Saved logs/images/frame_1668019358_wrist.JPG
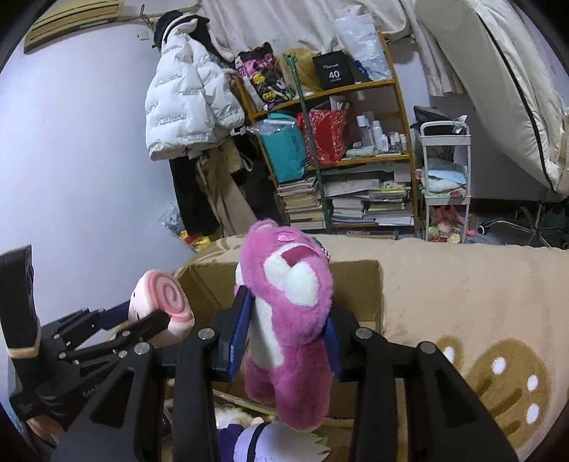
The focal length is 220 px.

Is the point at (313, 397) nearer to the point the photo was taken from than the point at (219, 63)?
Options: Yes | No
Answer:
Yes
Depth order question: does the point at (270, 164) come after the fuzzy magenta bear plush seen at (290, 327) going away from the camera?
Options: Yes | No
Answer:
Yes
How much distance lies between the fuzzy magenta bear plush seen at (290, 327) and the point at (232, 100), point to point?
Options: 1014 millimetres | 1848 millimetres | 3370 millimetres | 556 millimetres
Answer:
1014 millimetres
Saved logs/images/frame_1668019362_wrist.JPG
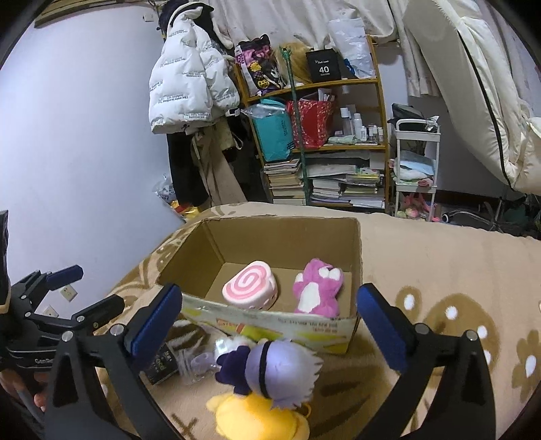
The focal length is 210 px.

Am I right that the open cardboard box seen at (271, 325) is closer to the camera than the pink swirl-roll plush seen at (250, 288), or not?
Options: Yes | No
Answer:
Yes
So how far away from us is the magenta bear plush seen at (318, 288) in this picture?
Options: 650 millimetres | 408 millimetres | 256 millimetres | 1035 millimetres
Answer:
256 millimetres
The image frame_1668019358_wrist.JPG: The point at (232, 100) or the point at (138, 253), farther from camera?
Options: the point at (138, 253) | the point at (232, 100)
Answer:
the point at (138, 253)
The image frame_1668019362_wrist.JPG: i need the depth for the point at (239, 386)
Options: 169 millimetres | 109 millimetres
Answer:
169 millimetres
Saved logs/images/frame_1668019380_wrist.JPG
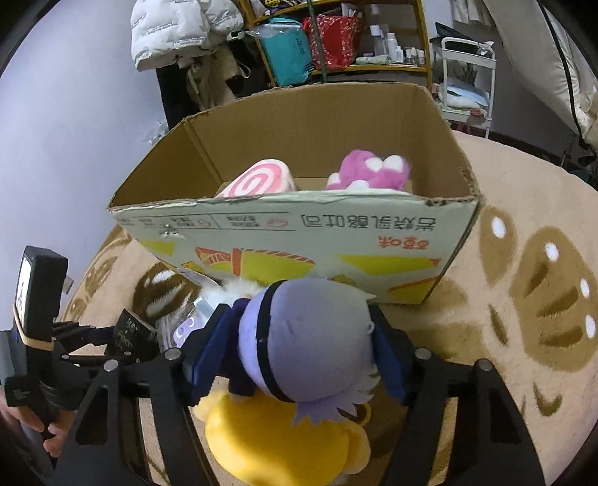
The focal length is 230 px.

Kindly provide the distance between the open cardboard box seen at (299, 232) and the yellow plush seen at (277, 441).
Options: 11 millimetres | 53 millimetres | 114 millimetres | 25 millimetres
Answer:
114 millimetres
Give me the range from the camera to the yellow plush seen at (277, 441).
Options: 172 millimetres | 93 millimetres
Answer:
93 millimetres
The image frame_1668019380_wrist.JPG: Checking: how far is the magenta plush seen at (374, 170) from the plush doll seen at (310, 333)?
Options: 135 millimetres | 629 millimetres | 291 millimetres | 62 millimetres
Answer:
135 millimetres
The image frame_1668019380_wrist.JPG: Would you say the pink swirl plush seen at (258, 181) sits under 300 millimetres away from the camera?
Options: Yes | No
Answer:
Yes
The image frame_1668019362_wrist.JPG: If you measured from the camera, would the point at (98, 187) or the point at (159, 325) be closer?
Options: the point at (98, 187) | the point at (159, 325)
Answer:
the point at (159, 325)
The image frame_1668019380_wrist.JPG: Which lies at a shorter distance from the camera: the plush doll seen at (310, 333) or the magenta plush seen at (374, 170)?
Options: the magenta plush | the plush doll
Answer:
the plush doll
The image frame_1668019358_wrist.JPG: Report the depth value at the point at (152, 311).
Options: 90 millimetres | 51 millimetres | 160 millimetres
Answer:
160 millimetres
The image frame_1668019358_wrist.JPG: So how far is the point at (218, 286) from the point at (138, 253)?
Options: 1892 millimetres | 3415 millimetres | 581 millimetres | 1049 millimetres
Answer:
1049 millimetres
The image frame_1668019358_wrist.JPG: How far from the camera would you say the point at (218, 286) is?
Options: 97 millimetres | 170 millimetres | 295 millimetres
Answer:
295 millimetres
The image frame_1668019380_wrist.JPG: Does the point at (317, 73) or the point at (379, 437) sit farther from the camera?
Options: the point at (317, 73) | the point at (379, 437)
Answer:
the point at (317, 73)
